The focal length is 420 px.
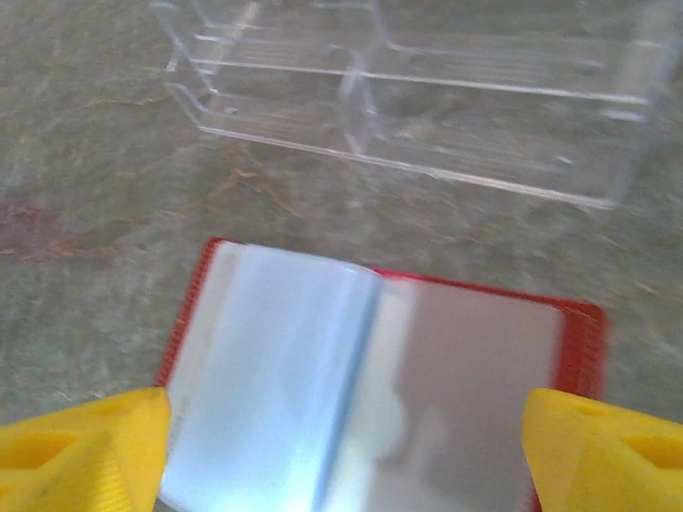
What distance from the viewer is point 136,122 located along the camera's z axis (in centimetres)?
24.9

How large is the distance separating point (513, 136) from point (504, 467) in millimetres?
118

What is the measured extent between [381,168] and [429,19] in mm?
77

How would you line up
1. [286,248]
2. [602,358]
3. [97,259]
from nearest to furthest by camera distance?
[602,358] → [286,248] → [97,259]

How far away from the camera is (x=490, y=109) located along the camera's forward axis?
168 mm

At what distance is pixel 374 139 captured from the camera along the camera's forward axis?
18.3 cm

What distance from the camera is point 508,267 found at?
14.7cm

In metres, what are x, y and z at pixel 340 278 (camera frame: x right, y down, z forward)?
(-0.002, 0.010, 0.156)

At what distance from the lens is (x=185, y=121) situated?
0.233 metres

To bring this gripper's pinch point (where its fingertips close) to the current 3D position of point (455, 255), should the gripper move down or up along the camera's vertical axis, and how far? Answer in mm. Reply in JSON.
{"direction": "up", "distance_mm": 34}

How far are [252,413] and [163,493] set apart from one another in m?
0.042

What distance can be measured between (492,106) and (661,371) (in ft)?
0.362

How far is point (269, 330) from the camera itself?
0.158m

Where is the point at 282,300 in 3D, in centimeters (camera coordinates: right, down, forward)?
(-2.4, 1.8, 16.0)

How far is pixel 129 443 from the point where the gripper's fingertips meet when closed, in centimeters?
4.4

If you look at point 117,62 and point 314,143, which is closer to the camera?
point 314,143

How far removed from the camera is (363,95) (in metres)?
0.192

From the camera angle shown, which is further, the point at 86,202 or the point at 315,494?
the point at 86,202

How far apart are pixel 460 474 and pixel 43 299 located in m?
0.231

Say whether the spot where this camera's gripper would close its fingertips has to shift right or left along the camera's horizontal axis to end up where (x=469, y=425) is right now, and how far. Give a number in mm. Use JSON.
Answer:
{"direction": "right", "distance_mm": 40}

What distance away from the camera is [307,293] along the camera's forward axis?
0.158 metres

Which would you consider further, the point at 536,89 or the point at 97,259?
the point at 97,259

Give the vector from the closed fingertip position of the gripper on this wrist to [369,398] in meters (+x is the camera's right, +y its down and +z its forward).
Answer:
(0.008, 0.017, 0.054)

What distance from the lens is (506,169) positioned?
0.157 meters

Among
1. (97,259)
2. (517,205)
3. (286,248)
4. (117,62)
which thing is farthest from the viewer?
(117,62)

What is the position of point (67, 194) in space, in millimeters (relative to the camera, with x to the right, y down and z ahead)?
(-169, -35, 250)

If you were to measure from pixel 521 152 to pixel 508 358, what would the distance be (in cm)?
7.7
